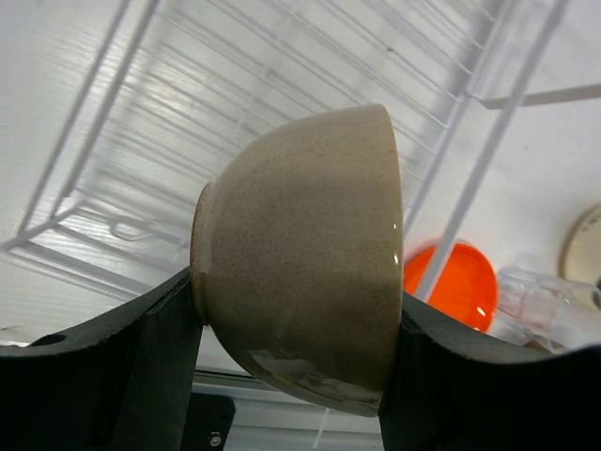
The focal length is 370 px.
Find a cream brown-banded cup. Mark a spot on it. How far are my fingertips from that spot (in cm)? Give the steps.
Where the fingertips would meet: at (284, 271), depth ≈ 14.9 cm
Cream brown-banded cup: at (297, 251), depth ≈ 9.7 cm
Forward = object depth − fingertip depth = 9.7 − 14.9 = -5.2 cm
Right of the fingertips ≈ 0.5 cm
Down from the fingertips ≈ -1.2 cm
Total distance = √(forward² + right² + down²) = √((-5.2)² + 0.5² + (-1.2)²) = 5.4 cm
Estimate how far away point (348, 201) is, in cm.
9.5
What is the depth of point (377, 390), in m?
0.100
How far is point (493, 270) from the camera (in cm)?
44.6
